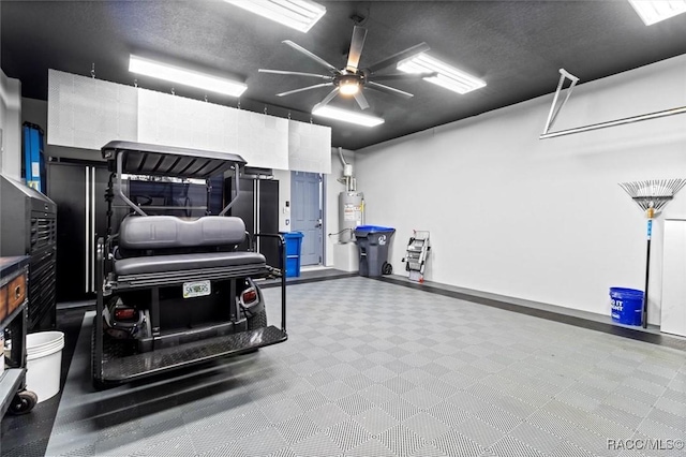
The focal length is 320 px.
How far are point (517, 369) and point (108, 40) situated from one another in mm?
5211

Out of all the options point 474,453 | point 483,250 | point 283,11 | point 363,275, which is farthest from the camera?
point 363,275

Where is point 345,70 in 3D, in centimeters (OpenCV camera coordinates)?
(3, -169, 341)

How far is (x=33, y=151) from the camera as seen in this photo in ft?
15.5

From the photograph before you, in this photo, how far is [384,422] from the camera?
198cm

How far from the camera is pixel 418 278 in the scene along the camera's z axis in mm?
6691

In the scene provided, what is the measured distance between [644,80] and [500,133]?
6.13 feet

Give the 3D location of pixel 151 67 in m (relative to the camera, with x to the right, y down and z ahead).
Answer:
(-2.39, -2.02, 3.99)

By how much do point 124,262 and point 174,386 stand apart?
1.01 metres

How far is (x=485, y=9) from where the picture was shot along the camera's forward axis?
2.95 m

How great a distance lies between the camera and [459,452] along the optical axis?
1.73 meters

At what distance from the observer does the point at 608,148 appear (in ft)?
14.0

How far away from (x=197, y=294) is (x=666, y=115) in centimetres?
507

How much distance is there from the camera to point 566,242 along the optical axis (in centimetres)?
465

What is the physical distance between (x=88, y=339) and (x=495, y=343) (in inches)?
166

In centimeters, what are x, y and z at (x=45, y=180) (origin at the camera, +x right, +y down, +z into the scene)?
(-450, -72, 483)

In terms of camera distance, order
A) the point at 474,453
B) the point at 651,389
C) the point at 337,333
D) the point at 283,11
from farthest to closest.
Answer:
the point at 337,333
the point at 283,11
the point at 651,389
the point at 474,453

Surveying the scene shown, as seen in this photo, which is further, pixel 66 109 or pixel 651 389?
pixel 66 109

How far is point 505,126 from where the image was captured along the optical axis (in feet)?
17.8

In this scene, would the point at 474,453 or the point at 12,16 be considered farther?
the point at 12,16

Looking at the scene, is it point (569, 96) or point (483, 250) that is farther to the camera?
point (483, 250)

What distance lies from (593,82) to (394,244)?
456cm

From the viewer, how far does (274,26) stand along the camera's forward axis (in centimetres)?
325
